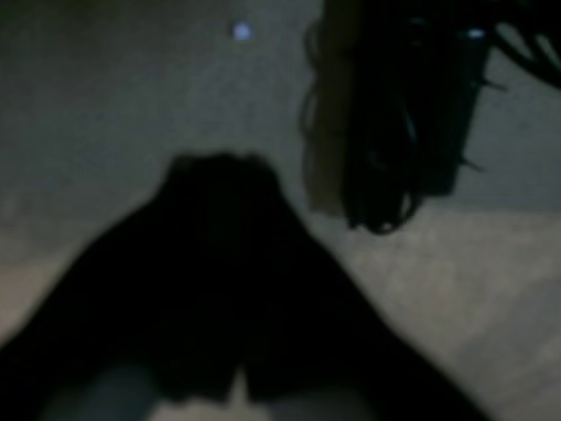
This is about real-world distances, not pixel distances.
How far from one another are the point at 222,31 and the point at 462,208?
0.163m

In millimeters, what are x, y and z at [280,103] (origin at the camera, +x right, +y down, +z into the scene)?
(-1, -51, 291)

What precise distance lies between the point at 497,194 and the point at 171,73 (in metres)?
0.184

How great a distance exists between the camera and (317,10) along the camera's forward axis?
26.7 cm

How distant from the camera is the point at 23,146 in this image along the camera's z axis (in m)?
0.300

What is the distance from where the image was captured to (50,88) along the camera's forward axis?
283 mm

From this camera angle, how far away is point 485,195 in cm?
33.7

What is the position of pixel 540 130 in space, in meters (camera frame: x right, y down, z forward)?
(0.127, -0.039, 0.316)

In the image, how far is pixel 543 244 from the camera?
0.357 metres

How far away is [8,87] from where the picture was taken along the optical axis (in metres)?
0.281

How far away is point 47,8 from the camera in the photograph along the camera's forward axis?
0.261 meters

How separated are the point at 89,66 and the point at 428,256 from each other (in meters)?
0.215

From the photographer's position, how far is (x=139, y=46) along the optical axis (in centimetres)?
27.3

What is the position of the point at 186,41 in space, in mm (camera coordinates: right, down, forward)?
(-43, -77, 273)

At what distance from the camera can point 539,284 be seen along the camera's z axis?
37.4 centimetres
